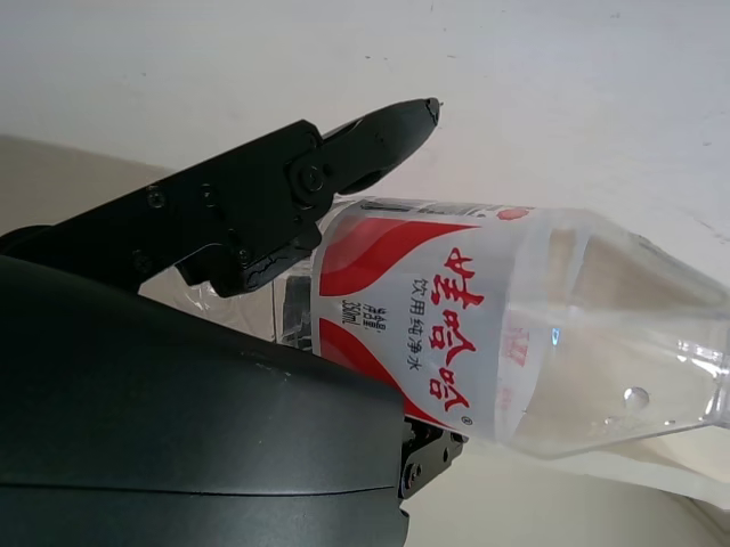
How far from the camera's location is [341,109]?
0.280 m
